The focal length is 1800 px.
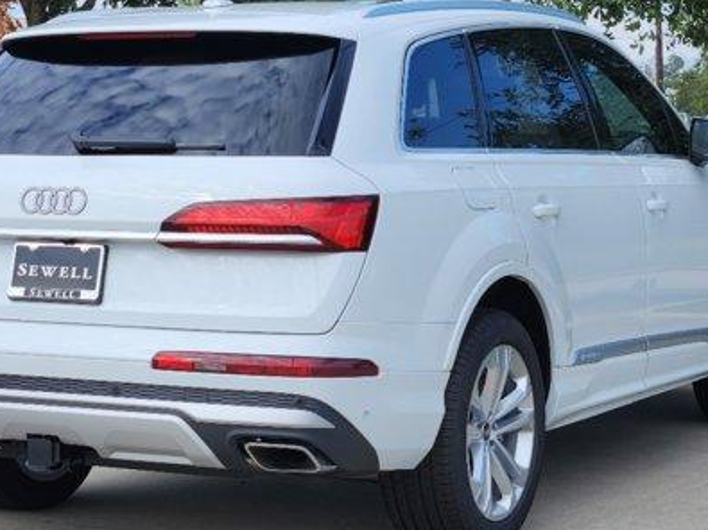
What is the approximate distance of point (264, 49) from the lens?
230 inches

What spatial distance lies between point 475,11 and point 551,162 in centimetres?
63

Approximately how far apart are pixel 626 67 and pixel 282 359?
3.11m

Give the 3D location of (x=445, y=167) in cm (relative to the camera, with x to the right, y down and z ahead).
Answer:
(31, -33, 603)

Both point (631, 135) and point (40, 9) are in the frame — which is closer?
point (631, 135)

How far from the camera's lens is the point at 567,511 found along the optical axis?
700 cm

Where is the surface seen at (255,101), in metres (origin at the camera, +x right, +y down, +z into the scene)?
(-0.31, -0.52, 5.72)

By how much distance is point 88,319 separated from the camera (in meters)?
5.64

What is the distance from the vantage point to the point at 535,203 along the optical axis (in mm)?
6537

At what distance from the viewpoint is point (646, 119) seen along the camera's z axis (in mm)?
7965

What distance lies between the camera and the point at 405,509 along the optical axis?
6.04m

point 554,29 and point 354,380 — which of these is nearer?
point 354,380

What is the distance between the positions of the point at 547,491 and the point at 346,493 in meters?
0.82

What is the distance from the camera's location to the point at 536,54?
7.09m

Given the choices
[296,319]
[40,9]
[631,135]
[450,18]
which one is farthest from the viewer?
[40,9]

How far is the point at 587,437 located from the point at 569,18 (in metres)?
2.29

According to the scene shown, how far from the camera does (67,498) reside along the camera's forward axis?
724 centimetres

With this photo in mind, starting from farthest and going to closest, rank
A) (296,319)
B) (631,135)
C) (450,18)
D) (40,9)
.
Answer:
(40,9)
(631,135)
(450,18)
(296,319)

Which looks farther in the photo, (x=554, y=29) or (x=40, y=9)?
(x=40, y=9)

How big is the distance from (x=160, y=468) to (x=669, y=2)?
6.36 m

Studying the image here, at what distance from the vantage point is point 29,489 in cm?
696

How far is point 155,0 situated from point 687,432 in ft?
50.0

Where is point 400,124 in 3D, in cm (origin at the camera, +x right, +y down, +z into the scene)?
(15, -46, 590)
